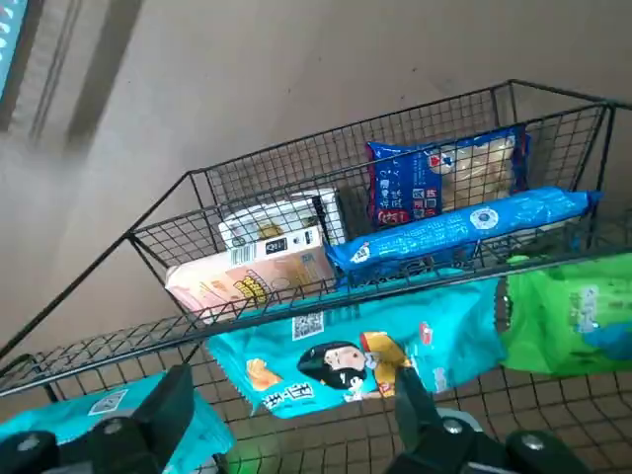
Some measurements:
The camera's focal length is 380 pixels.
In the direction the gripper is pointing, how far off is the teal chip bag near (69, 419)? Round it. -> 0.03 m along the approach axis.
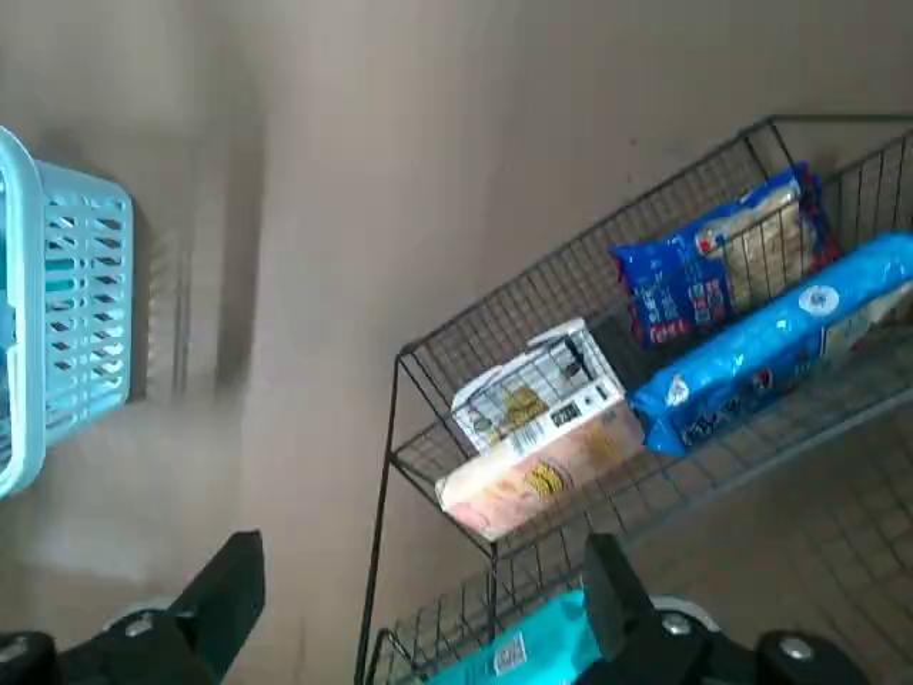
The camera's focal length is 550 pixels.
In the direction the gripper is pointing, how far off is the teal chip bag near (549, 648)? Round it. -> 0.06 m along the approach axis.
